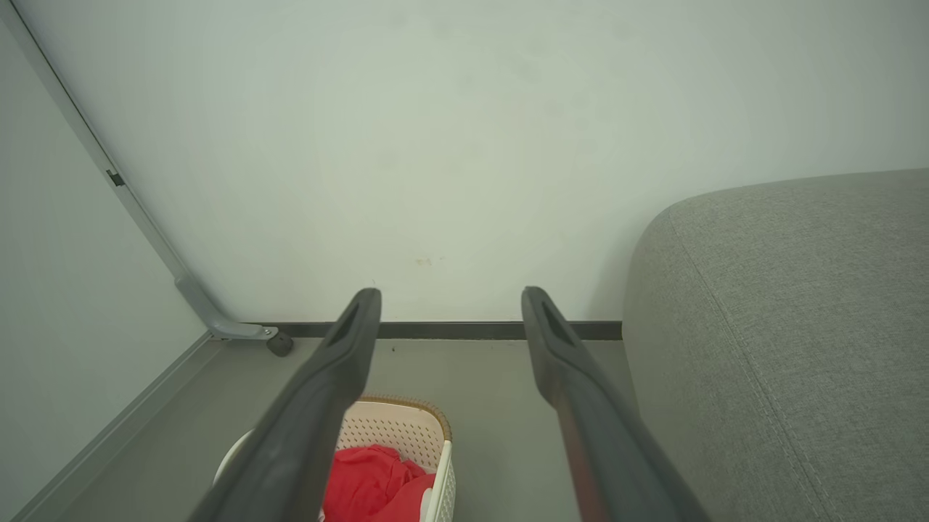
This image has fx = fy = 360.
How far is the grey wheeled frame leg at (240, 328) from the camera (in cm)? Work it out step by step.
Physical size ~ 29.2 cm
Edge pixels: (180, 292), (285, 355)
Apparent size = sqrt((285 - 180)**2 + (355 - 292)**2) = 122 px
Distance from the camera = focal length * physical size / apparent size = 360 * 29.2 / 122 = 86.2 cm
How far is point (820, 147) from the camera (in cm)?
41.8
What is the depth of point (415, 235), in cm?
65.1
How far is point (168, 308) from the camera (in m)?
0.806
